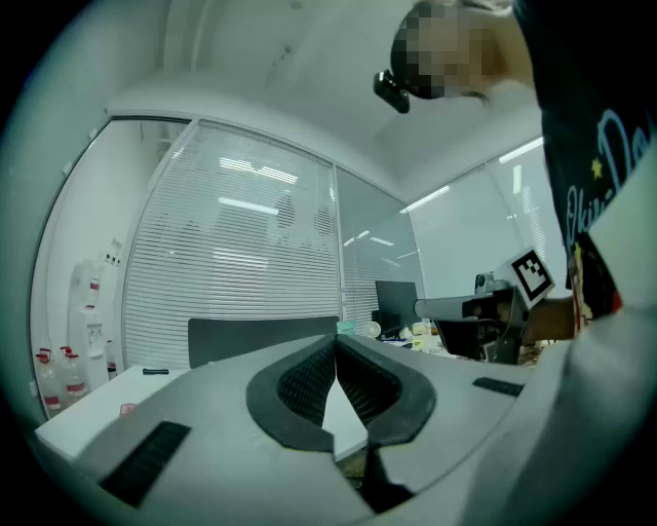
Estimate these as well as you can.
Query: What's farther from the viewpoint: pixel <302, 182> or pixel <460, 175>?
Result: Pixel <460, 175>.
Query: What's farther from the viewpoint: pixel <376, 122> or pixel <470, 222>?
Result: Pixel <376, 122>.
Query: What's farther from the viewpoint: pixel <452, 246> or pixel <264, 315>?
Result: Pixel <452, 246>.
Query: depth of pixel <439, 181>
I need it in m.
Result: 1.6 m.
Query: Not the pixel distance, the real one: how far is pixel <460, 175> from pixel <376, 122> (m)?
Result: 1.6 m.
